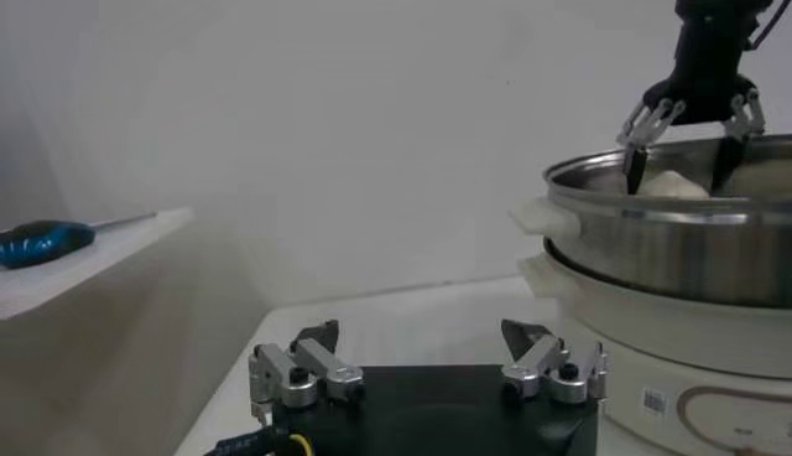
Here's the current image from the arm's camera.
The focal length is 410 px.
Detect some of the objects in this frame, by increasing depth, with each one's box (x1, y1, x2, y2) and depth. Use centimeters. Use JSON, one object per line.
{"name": "white electric steamer pot", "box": [512, 136, 792, 456], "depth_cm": 27.2}
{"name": "white shelf", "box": [0, 208, 193, 320], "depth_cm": 32.7}
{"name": "blue screwdriver", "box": [0, 213, 156, 269], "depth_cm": 40.1}

